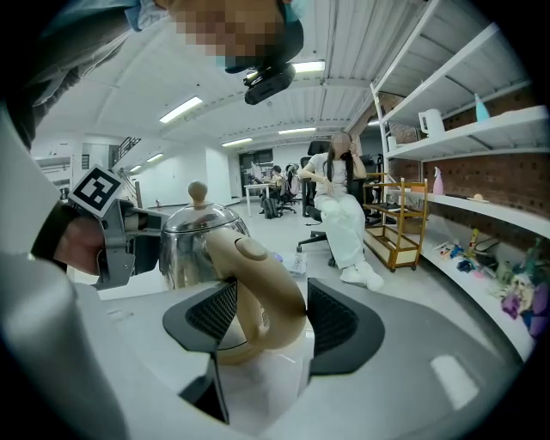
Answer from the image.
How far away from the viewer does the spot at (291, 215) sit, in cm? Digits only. 287.2
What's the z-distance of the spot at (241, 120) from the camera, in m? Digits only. 3.344
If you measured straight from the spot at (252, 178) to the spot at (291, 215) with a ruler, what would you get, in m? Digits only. 1.267
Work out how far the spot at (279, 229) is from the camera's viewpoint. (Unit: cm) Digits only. 201.6
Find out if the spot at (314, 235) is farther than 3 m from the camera No.
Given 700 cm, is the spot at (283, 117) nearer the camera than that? Yes.
